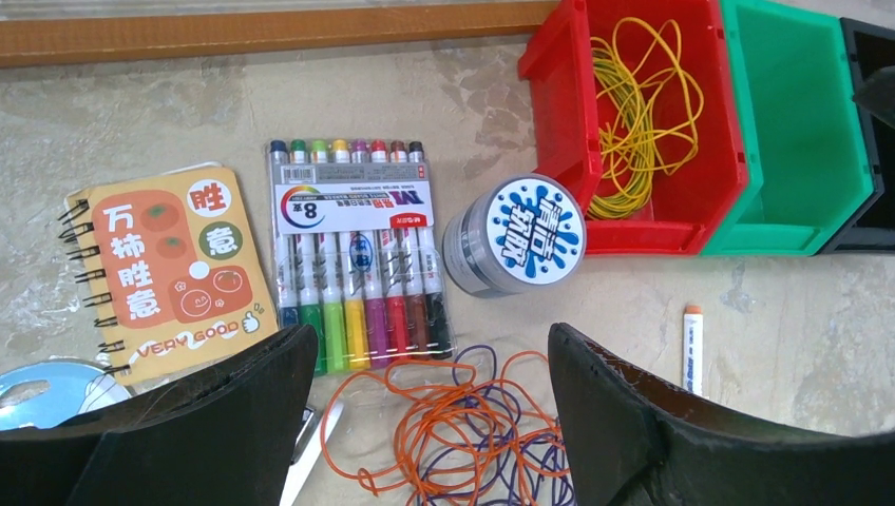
### Looking down from my wrist, is the marker pack at (356, 253) off to my left?
(A) Yes
(B) No
(A)

### Advance the TCP 50 mm along its approach direction: would it remain short of the marker pack at (356, 253)?
(A) No
(B) Yes
(B)

### What's the straight-line gap from fingertip to the orange notebook at (156, 234)?
(A) 181 mm
(B) 381 mm
(A)

### How far is the red bin at (669, 229) in front of your fingers, counting only the gripper's forward direction?
(A) 139 mm
(B) 97 mm
(A)

